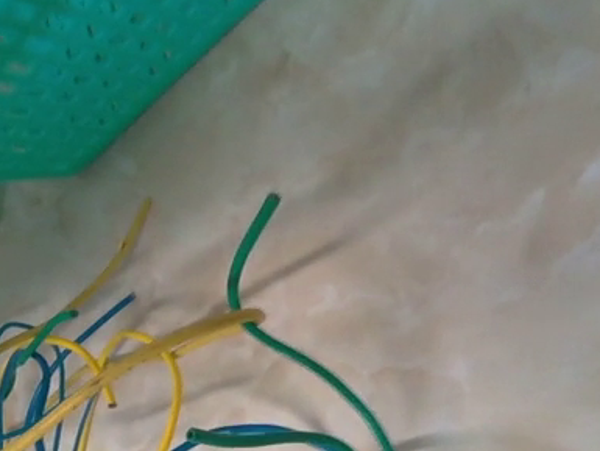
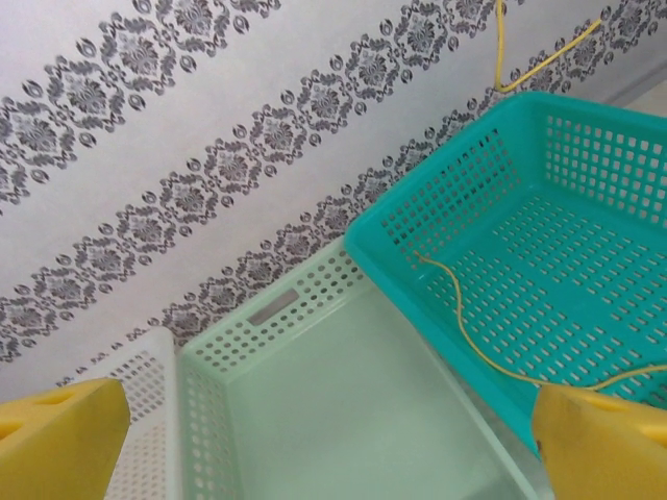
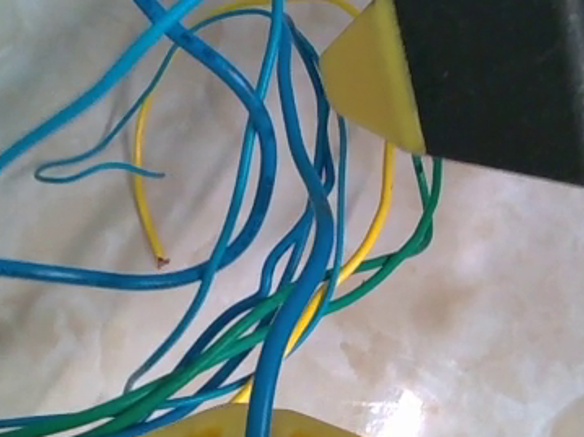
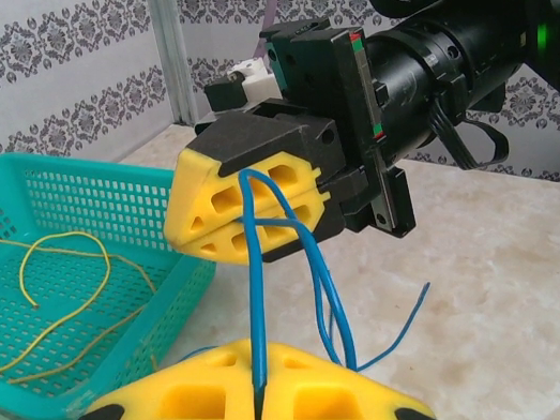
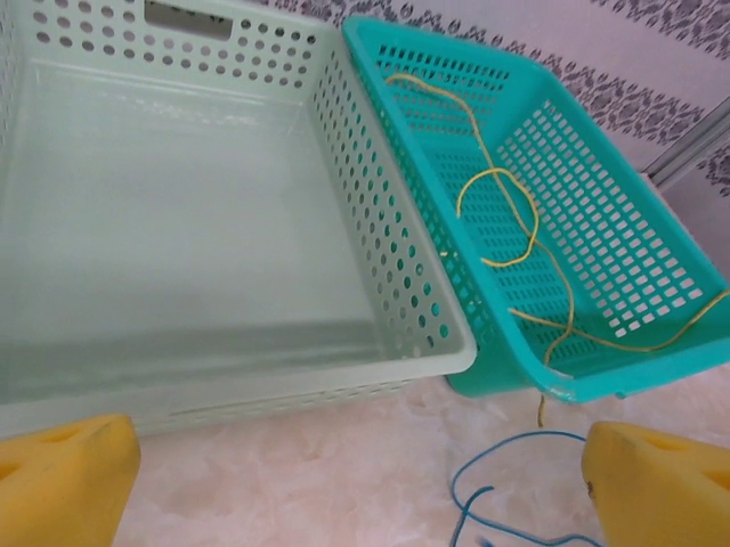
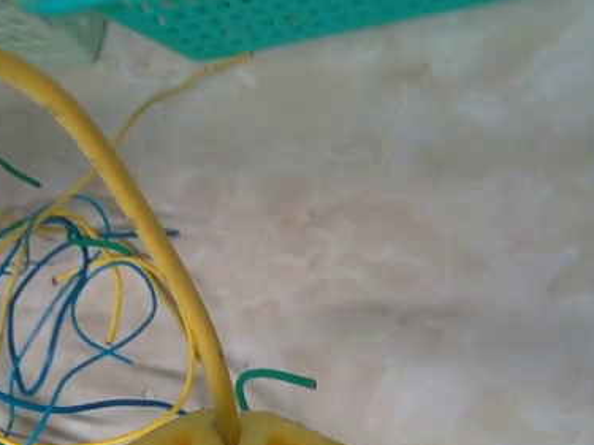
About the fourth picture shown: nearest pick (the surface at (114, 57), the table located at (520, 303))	The table located at (520, 303)
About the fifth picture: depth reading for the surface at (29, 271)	26 centimeters
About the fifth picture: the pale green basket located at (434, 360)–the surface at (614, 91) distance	57 centimeters
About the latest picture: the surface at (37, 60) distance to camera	35 centimeters
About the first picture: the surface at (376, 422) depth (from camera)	18 centimeters
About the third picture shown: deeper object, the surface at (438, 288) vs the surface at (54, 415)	The surface at (438, 288)
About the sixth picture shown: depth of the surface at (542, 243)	25 centimeters
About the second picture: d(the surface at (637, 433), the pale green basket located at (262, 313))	44 centimeters
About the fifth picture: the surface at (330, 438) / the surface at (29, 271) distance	20 centimeters
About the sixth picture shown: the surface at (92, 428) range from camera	28 centimeters
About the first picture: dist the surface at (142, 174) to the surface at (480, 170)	14 centimeters
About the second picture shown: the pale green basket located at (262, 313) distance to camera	48 centimeters
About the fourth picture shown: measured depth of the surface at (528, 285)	42 centimeters
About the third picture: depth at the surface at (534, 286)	28 centimeters
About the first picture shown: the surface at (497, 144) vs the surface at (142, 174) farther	The surface at (142, 174)
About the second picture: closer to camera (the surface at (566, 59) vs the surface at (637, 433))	The surface at (637, 433)
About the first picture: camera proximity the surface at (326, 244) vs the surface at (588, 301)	The surface at (588, 301)
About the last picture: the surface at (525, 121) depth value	27 centimeters
